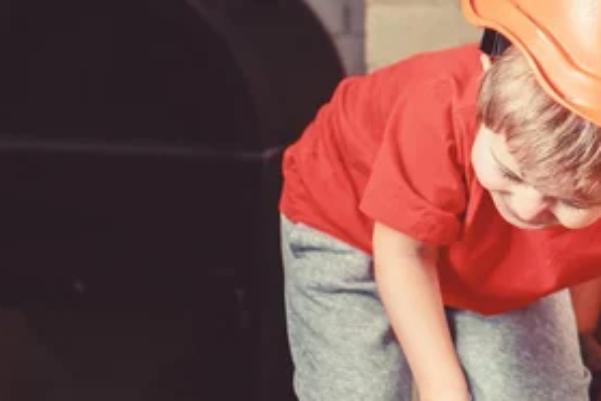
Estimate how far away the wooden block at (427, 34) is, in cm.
404.7
